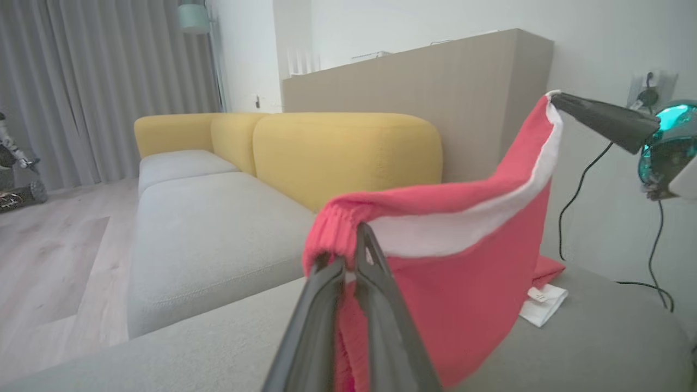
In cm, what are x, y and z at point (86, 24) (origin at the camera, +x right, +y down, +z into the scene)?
(-257.2, -180.1, 242.8)

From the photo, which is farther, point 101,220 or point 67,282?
point 101,220

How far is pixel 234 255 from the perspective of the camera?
26.03 inches

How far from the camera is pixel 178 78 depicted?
3.006 meters

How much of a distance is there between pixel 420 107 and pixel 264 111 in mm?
1594

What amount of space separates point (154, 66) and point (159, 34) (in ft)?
1.129

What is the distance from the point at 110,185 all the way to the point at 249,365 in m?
3.348

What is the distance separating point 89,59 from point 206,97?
1115 millimetres

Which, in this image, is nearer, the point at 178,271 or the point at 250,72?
the point at 178,271

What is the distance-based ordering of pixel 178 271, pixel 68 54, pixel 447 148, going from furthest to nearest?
pixel 68 54 > pixel 447 148 > pixel 178 271

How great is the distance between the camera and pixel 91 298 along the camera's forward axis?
103.3 centimetres

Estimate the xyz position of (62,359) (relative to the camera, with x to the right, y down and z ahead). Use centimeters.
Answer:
(-87.8, 46.6, 75.7)

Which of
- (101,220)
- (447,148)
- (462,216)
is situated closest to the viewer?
(462,216)

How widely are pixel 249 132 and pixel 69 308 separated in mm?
1172

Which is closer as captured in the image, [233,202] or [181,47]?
[233,202]

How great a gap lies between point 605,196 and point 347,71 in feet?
3.497

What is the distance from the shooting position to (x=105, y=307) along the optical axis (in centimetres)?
98.5

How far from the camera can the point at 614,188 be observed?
2.348 ft

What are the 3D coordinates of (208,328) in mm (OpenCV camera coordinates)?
(-222, 193, 418)

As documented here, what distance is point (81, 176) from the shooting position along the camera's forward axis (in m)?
2.726

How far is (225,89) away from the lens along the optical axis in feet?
9.769

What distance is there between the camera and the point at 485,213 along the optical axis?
0.129 m

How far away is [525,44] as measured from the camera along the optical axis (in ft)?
2.238
